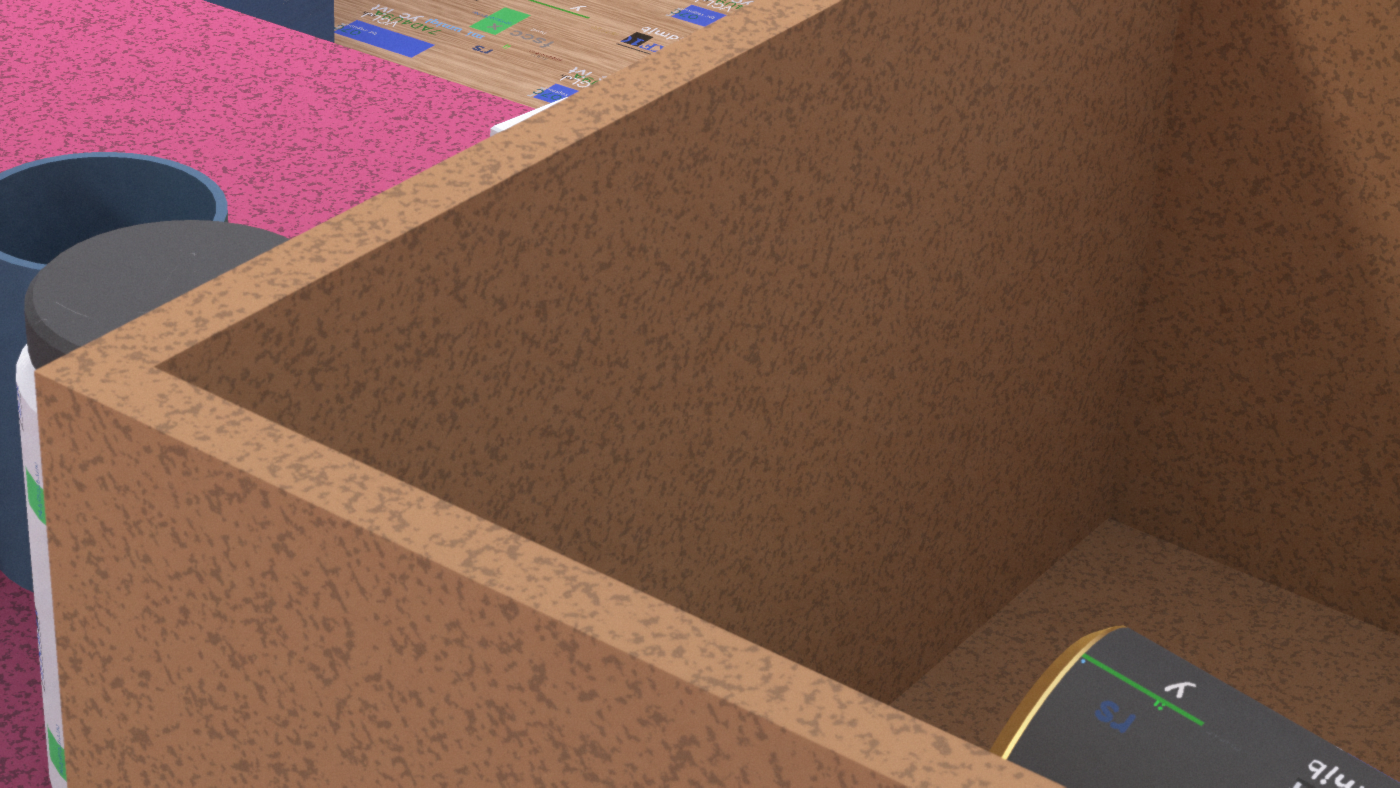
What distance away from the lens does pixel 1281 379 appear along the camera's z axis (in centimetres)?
80.7

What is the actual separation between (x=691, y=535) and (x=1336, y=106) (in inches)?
8.80

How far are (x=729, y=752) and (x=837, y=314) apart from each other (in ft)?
0.89

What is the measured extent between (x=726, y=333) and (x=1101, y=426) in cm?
22.2

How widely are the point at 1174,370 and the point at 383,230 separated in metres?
0.35

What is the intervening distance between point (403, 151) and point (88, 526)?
1.888 ft

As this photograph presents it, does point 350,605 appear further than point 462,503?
No

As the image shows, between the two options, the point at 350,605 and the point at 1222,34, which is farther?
the point at 1222,34

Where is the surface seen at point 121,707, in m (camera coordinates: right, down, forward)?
(-0.100, 0.054, 0.509)

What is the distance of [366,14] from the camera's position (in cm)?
276.3

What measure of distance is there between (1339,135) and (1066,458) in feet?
0.39

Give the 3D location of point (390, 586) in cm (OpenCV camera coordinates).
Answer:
(-4.7, 2.9, 45.1)

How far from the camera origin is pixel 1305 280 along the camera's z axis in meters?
0.79

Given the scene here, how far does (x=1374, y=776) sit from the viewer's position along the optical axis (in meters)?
0.61

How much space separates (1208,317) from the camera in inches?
32.03

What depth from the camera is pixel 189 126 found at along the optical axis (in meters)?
1.07

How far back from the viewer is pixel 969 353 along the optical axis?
2.447ft

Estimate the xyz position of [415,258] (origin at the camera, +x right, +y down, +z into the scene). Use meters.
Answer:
(-0.052, -0.025, 0.538)

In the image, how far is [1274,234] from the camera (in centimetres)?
79.0

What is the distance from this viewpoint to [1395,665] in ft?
2.64

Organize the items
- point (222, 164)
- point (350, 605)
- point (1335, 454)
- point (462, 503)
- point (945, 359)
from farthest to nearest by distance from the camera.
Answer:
point (222, 164) → point (1335, 454) → point (945, 359) → point (462, 503) → point (350, 605)

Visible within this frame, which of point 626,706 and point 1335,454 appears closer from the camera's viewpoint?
point 626,706

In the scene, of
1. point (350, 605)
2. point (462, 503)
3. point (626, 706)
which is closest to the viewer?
point (626, 706)
